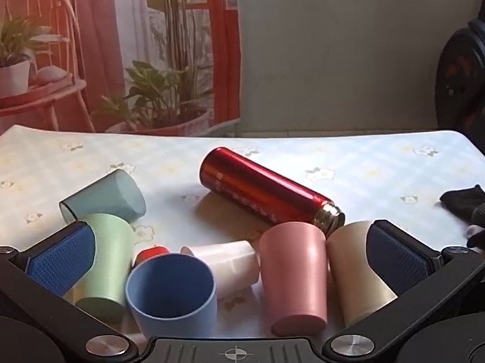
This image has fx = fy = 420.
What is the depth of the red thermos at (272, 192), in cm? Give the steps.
Real size ≈ 5.9 cm
Edge pixels: (260, 218), (281, 175)
Apparent size = √((281 - 260)² + (218 - 175)²) = 48 px
Depth = focal length × real size / apparent size = 420 × 5.9 / 48 = 51.6 cm
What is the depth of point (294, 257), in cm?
38.2
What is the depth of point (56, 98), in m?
1.072
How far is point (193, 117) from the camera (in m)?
1.323
